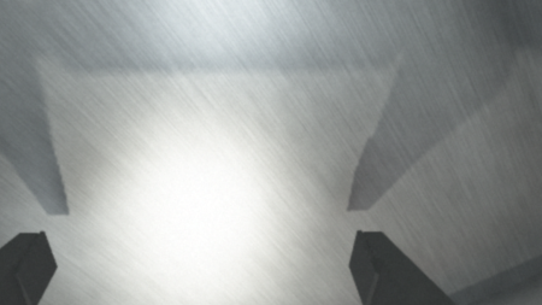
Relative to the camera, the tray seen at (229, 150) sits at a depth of 12.1 centimeters.
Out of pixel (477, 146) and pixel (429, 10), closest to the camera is pixel (429, 10).
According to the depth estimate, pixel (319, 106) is 11.8 centimeters from the camera.
